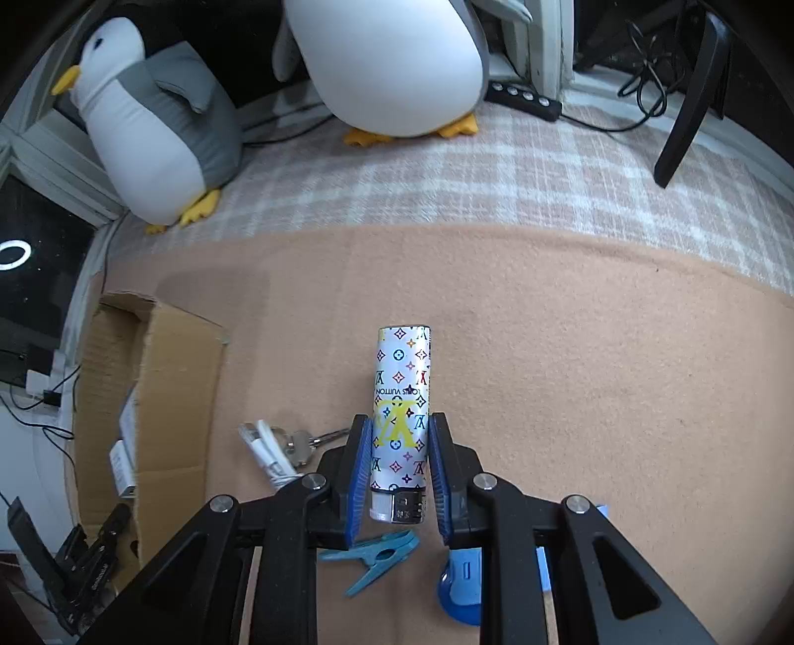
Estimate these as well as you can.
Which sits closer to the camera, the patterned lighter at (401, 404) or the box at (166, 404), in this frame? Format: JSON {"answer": "patterned lighter"}
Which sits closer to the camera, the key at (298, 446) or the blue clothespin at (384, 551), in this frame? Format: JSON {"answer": "blue clothespin"}
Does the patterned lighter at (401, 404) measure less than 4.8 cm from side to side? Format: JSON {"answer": true}
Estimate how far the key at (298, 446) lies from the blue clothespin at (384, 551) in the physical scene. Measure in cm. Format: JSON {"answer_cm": 7.4}
